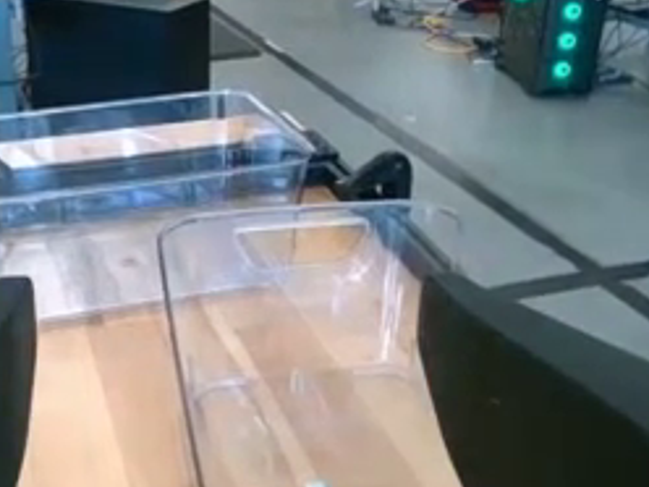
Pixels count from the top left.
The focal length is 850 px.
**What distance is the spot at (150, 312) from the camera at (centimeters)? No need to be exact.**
57 centimeters

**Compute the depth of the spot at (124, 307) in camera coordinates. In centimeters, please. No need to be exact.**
57 centimeters

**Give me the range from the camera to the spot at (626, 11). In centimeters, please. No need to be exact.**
362 centimeters

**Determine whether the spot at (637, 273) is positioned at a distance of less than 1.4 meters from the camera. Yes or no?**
No

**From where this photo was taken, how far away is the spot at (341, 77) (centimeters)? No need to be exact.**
356 centimeters

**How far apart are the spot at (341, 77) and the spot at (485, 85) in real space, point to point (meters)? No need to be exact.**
0.57 meters

